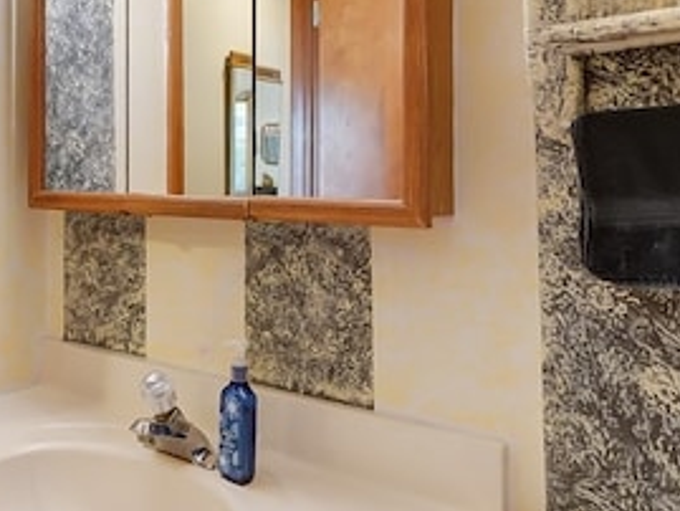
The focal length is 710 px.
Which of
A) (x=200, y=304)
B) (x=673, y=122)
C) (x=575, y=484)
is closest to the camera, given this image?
(x=673, y=122)

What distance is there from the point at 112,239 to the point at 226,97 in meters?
0.44

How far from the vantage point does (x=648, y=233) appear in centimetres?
91

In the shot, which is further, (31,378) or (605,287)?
(31,378)

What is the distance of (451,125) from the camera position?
1.07 m

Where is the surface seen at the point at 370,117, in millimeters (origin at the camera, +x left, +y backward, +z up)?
(-37, -1060, 203)

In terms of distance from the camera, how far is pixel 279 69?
1.14 metres

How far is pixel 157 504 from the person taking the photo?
117 centimetres

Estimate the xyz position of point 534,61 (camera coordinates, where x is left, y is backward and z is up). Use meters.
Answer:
(-0.23, -0.93, 0.24)

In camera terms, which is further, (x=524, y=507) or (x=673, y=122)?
(x=524, y=507)

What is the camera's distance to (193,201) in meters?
1.19

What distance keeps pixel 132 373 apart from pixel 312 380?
39 cm

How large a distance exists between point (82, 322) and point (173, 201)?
1.47 feet

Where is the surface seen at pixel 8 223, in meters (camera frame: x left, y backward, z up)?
(0.71, -1.42, 0.06)

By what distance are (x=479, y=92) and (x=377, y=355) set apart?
42 cm

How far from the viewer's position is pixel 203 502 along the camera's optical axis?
112cm

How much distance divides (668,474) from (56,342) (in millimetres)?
1104

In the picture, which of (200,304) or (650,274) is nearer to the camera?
(650,274)

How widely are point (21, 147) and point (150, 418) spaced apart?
0.65m

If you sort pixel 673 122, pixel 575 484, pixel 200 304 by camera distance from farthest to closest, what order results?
pixel 200 304
pixel 575 484
pixel 673 122

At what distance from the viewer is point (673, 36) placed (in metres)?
0.88

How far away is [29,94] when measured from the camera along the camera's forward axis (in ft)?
4.63

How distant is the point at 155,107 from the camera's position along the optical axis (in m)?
1.29
